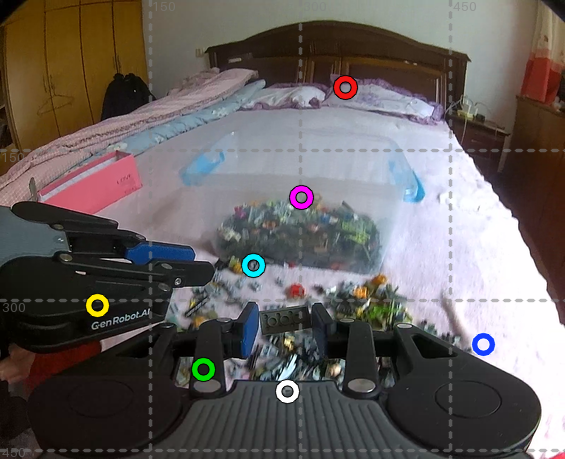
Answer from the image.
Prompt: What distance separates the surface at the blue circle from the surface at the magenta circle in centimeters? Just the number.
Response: 28.1

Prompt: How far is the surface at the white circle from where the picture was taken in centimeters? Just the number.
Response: 5.6

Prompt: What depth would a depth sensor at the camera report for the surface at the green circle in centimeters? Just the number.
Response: 6.3

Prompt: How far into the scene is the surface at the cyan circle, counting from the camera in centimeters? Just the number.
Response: 35.9

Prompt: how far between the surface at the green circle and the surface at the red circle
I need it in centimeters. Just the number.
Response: 187.3

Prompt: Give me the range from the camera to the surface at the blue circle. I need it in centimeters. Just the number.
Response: 22.9

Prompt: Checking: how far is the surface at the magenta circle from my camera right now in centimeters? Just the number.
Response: 28.6

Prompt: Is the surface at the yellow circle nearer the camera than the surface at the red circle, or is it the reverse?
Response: surface at the yellow circle

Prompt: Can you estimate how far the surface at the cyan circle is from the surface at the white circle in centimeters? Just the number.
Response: 30.7

